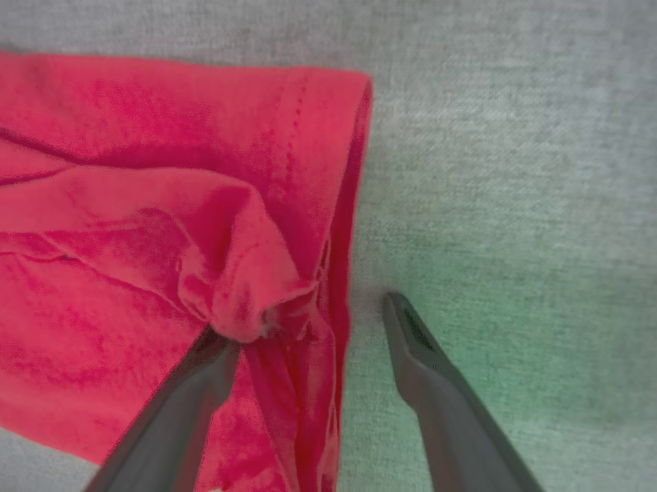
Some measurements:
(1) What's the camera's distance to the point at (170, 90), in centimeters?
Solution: 8.3
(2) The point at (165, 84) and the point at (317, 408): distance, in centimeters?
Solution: 9.7
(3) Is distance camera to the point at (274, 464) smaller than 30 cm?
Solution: yep
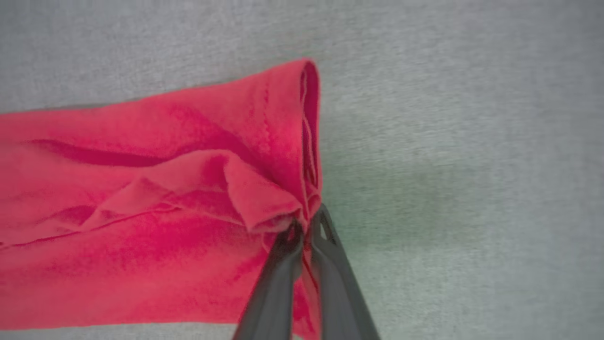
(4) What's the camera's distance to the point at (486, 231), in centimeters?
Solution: 13.4
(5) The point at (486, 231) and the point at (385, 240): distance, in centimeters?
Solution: 5.9
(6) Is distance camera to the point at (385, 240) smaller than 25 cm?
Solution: yep
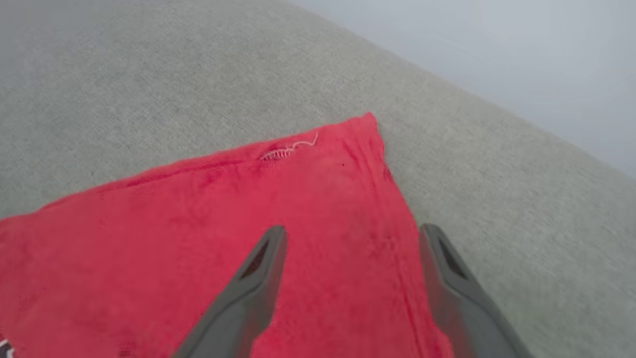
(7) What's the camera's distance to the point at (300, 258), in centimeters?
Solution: 19.4
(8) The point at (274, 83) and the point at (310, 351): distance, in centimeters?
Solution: 19.6
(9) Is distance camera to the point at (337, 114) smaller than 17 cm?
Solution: nope
